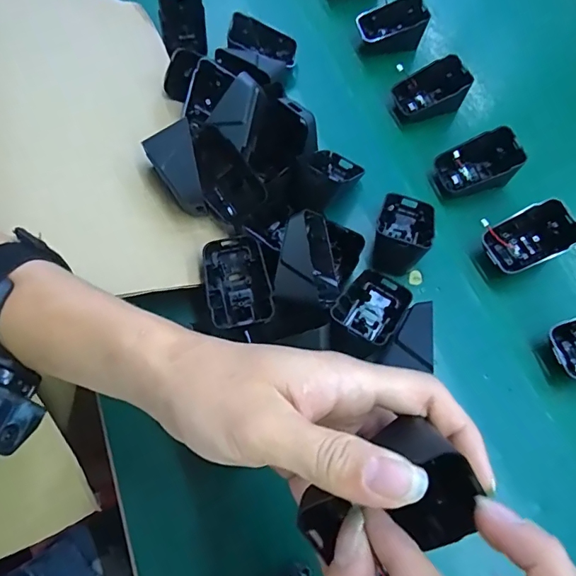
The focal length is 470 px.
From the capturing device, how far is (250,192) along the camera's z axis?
37.7 centimetres

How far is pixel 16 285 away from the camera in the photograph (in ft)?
0.735

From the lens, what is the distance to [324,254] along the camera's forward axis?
1.146 feet

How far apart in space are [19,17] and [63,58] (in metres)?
0.051

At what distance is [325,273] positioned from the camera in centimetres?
35.2

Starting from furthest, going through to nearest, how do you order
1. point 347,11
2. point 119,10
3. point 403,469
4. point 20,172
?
point 347,11 → point 119,10 → point 20,172 → point 403,469

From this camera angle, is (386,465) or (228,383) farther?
(228,383)

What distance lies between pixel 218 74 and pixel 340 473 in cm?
37.3

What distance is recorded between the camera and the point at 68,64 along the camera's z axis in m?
0.403

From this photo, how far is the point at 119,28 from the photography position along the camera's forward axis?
0.439 m

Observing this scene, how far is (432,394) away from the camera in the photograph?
19.5 centimetres

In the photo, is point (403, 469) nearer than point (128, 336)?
Yes

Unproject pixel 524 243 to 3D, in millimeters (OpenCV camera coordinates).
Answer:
(199, -37, 391)

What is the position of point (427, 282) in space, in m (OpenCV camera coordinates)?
(0.113, -0.004, 0.375)

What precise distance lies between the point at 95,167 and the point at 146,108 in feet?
0.276

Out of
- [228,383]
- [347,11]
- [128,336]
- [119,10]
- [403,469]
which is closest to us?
[403,469]

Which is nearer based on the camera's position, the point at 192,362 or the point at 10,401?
the point at 192,362

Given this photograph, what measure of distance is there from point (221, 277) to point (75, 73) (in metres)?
0.223

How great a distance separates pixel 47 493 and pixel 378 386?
28.6 centimetres

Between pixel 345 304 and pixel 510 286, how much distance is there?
0.153 m

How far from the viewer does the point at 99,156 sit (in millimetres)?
364

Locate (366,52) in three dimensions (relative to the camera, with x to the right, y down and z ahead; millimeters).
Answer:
(85, -254, 503)

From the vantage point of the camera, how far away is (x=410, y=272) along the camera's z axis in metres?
0.380
